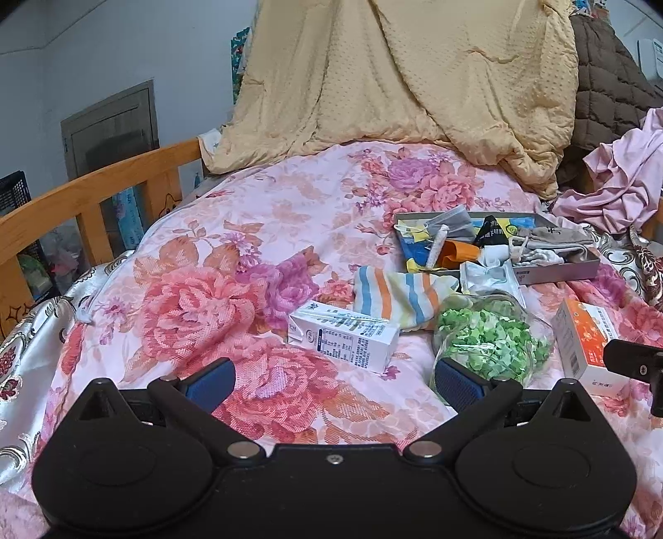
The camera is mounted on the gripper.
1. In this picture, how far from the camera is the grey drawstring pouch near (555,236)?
It's about 416 mm away.
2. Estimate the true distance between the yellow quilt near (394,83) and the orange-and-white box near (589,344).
That's roughly 922 mm.
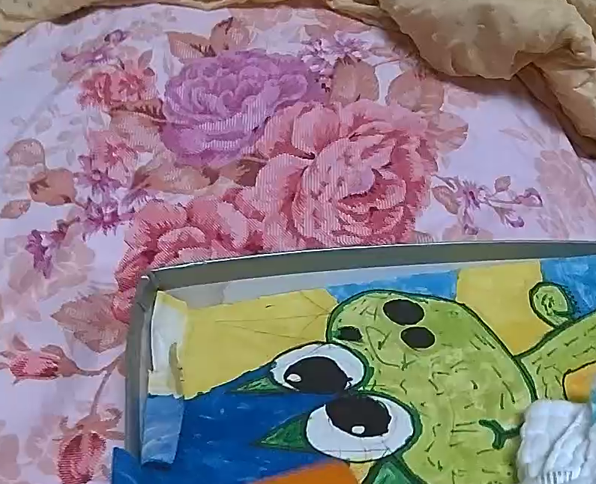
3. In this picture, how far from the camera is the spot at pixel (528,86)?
It's about 500 mm away.
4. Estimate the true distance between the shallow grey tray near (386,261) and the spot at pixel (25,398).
That's roughly 237 mm.
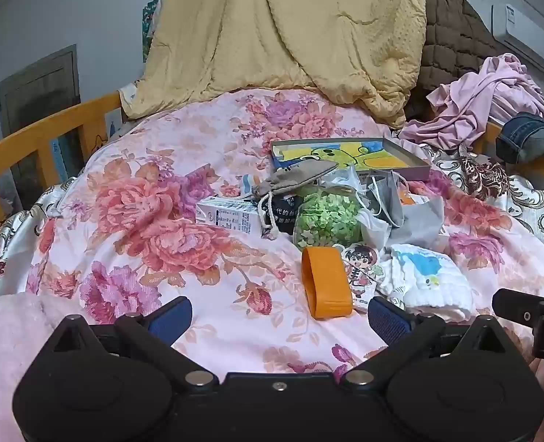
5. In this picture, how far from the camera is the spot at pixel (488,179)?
It's about 450 mm away.
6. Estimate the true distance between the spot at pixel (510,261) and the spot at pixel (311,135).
That's roughly 651 mm.
